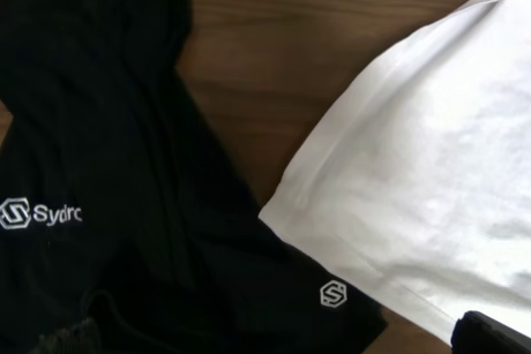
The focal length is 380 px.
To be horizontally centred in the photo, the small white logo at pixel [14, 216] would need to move right.
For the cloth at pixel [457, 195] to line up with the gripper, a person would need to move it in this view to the left.
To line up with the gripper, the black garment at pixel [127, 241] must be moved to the right in this image.
